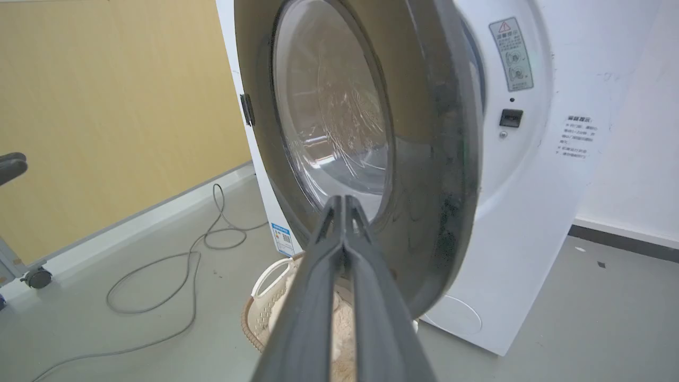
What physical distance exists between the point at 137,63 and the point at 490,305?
1.201 metres

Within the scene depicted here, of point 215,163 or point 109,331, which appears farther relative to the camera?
point 215,163

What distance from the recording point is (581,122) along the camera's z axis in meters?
0.274

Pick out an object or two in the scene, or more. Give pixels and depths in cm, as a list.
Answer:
- washing machine (530, 238): 36.5 cm
- grey label (511, 54): 29.4 cm

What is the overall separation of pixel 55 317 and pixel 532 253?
1148 millimetres

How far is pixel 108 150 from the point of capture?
840 millimetres

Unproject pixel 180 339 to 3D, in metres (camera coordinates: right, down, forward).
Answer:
(-0.384, 0.362, 0.611)

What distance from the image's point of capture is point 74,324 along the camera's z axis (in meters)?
0.654

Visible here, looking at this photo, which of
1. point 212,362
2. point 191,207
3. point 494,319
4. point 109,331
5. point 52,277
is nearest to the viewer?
point 494,319

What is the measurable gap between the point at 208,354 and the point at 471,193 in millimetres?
683

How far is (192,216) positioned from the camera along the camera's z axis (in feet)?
3.508

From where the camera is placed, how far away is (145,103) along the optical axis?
2.914ft

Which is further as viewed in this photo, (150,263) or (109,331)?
(150,263)

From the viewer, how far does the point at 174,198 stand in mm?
1060

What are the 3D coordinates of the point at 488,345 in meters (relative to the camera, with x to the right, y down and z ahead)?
(0.302, 0.313, 0.510)

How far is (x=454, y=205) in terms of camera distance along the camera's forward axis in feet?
0.473

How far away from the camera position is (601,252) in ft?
2.402

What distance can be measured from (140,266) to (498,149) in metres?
1.046
